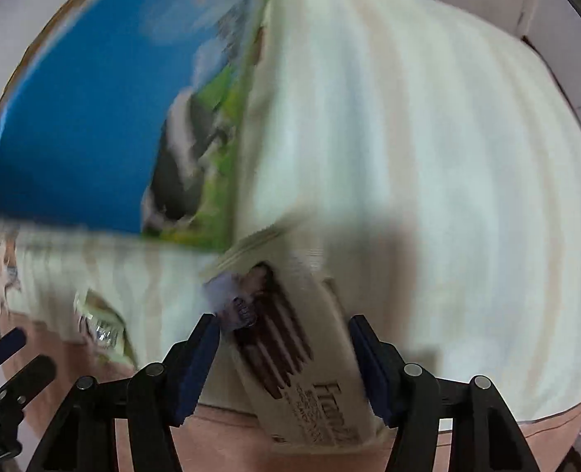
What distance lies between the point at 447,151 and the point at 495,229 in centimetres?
4.5

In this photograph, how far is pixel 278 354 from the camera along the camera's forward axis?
0.09 metres

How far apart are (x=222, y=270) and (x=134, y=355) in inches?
4.04

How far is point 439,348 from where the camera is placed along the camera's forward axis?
0.09 metres

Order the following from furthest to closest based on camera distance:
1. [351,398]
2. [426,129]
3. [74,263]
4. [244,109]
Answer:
[74,263] → [244,109] → [426,129] → [351,398]

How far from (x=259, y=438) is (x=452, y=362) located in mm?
113

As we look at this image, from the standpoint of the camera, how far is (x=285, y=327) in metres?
0.09

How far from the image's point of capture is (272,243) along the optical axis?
94mm

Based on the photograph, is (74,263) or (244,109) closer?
(244,109)

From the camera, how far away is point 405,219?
4.10 inches

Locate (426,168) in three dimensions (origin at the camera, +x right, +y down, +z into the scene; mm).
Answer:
(64, -32, 104)

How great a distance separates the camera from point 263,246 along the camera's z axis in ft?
0.31

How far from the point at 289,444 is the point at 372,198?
12.9 cm

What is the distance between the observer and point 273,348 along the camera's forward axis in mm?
93

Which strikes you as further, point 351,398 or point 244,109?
point 244,109

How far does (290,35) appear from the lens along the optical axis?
12.8cm

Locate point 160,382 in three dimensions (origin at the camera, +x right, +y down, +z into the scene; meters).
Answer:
(-0.040, 0.045, 0.062)

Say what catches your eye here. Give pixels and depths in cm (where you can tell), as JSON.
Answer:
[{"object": "cream biscuit packet", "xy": [308, 365], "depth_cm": 8.7}, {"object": "small packet", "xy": [102, 328]}]
